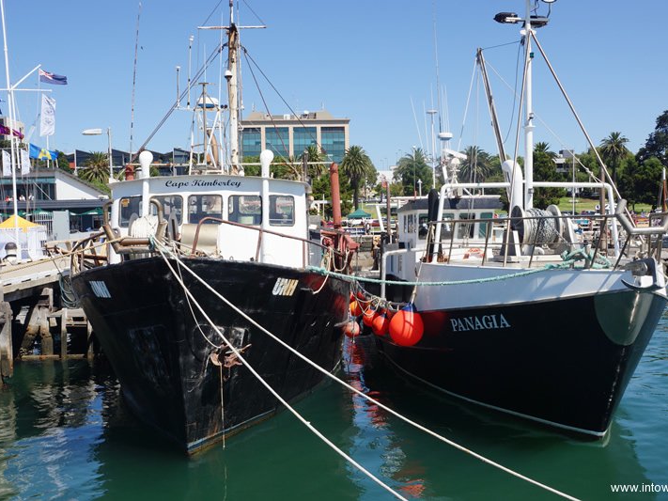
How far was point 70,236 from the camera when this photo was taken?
104ft

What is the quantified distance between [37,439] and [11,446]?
0.40m

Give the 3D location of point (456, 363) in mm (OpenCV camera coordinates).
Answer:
(2019, 1864, 11222)

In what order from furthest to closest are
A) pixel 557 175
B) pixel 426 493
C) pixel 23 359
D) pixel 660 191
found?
pixel 557 175, pixel 660 191, pixel 23 359, pixel 426 493

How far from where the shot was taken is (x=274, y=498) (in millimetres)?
8425

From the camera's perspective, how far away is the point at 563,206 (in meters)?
77.4

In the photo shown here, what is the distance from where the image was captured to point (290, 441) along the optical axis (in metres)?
10.3

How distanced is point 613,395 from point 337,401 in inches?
199

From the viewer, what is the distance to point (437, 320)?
11346 millimetres

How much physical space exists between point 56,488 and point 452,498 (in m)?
5.02

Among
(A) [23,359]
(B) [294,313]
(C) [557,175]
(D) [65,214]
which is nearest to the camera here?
(B) [294,313]

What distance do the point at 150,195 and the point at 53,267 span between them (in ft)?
32.2

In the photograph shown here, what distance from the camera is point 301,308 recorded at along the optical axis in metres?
10.7

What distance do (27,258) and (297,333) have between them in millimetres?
15622

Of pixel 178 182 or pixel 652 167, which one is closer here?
pixel 178 182

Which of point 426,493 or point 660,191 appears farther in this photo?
point 660,191

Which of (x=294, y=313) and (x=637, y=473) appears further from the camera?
(x=294, y=313)

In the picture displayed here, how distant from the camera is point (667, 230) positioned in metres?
8.37

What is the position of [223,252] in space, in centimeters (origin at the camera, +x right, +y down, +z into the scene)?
(-176, 3, 1086)

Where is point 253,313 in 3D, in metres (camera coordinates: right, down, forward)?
(-1.14, 0.89, 9.67)

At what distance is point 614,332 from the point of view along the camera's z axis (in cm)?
876

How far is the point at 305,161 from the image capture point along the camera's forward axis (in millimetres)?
16551

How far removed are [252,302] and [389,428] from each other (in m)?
3.27
